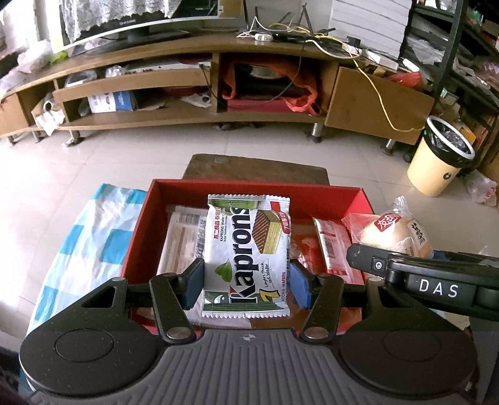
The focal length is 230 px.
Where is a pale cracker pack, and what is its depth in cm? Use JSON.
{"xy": [248, 230], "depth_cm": 15.1}
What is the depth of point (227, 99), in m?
0.758
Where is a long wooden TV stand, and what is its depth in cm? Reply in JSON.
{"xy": [349, 103], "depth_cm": 70.0}
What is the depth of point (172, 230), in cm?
24.6
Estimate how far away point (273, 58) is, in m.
0.692
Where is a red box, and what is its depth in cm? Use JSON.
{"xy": [311, 200], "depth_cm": 30.9}
